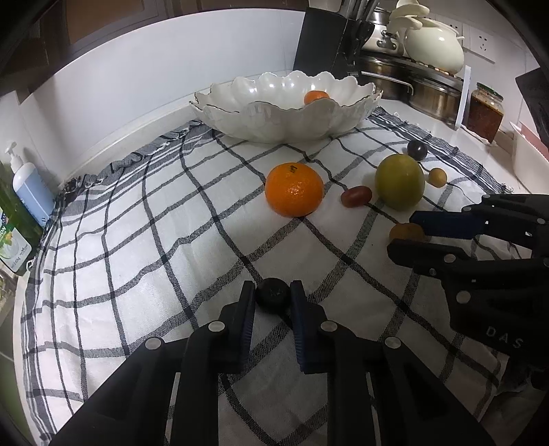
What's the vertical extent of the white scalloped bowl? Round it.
Its top is 7 centimetres up.
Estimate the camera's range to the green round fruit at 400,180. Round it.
Roughly 14 centimetres from the viewpoint.
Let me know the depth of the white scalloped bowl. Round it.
Around 18 centimetres.
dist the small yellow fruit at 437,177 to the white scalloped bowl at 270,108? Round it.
Roughly 19 centimetres.
